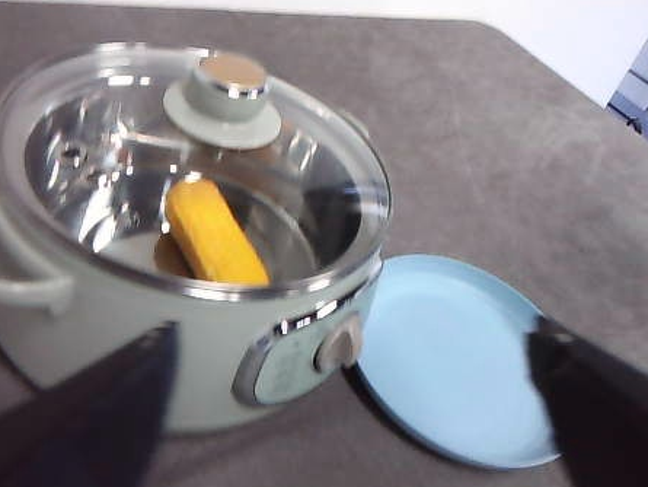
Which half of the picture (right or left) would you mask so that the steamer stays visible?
Right
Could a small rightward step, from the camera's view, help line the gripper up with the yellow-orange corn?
No
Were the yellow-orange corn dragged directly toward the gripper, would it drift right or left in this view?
Right
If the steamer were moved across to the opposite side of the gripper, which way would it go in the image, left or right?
Right
